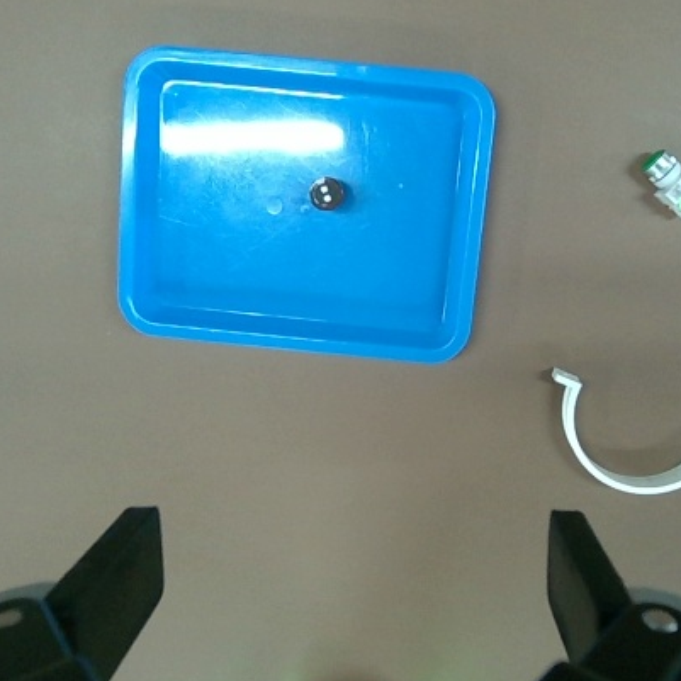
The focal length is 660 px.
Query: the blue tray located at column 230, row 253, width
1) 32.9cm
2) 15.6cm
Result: 1)
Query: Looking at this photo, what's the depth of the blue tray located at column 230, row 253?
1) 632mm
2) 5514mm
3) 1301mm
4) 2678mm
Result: 1)
